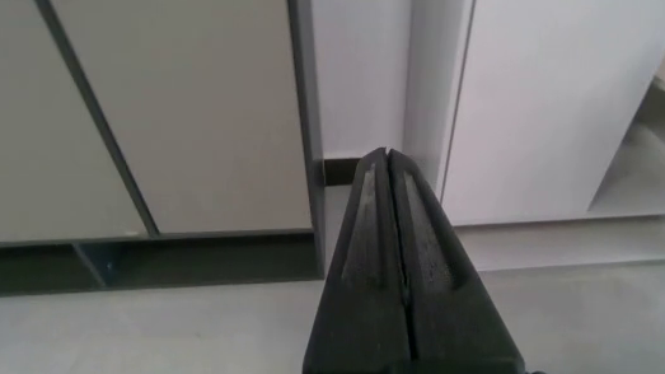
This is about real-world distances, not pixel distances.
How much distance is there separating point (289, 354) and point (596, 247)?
1.860 ft

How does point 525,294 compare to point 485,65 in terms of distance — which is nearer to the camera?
point 485,65

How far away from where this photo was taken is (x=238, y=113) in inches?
19.33

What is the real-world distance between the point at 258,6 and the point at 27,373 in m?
0.635

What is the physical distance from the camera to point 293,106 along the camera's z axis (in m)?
0.483

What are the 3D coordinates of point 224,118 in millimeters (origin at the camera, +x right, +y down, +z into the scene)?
(-127, -80, 497)

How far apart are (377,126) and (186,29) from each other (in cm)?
46.5

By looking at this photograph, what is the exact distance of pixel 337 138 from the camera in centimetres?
84.7

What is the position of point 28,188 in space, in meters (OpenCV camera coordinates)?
(-0.404, 0.002, 0.572)

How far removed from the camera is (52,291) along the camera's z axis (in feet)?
2.374

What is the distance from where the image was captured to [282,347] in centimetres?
64.7

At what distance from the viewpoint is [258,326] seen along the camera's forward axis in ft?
2.213

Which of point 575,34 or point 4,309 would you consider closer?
point 575,34

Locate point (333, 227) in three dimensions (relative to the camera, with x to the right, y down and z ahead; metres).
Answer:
(0.002, 0.080, 0.842)

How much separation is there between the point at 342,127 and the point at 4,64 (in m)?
0.525

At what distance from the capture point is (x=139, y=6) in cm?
41.4

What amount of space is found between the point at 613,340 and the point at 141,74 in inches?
29.82

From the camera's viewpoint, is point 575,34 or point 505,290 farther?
point 505,290

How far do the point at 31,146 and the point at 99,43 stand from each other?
0.185 meters

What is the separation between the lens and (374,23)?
68.3 cm

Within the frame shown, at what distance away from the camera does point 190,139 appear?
517 mm
